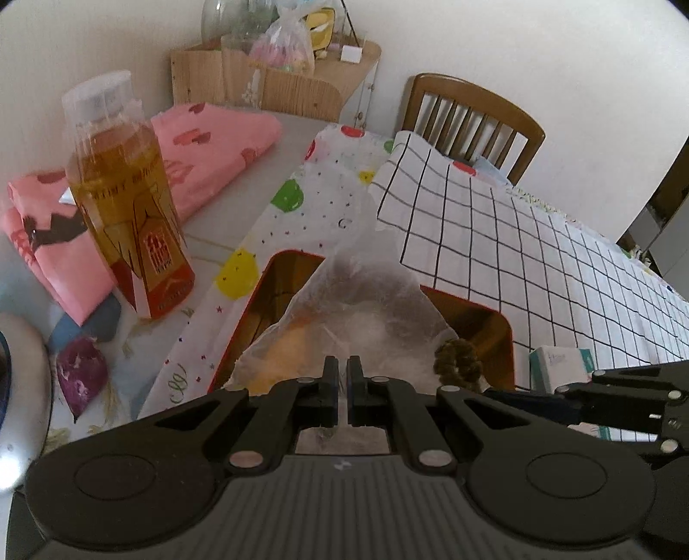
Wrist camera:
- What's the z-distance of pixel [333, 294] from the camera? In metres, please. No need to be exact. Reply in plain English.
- Looks like 0.17 m.
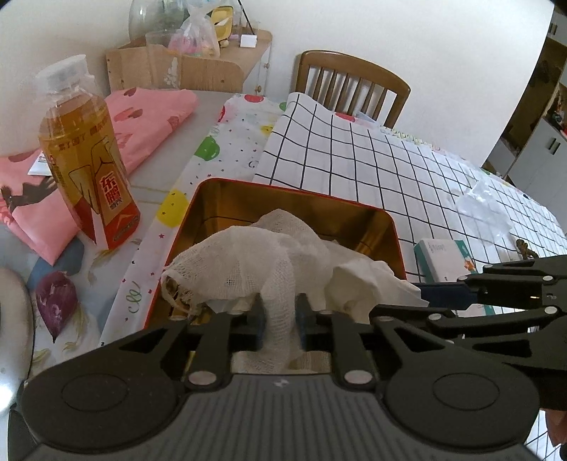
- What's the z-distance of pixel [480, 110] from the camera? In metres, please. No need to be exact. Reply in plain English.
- Looks like 0.96 m.
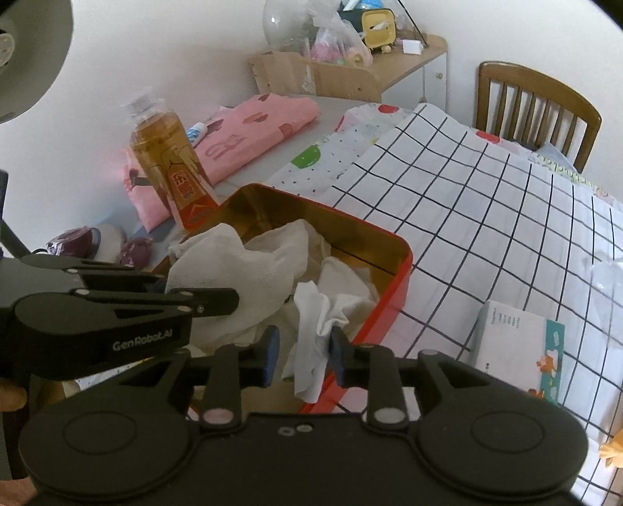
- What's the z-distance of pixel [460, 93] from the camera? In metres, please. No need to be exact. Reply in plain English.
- Looks like 0.84 m.
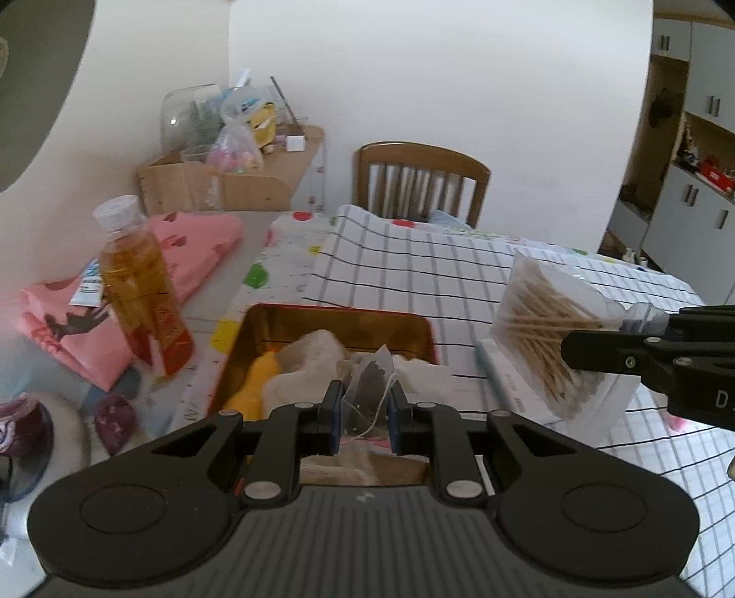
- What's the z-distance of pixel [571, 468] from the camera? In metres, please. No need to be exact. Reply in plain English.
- Looks like 0.06 m.
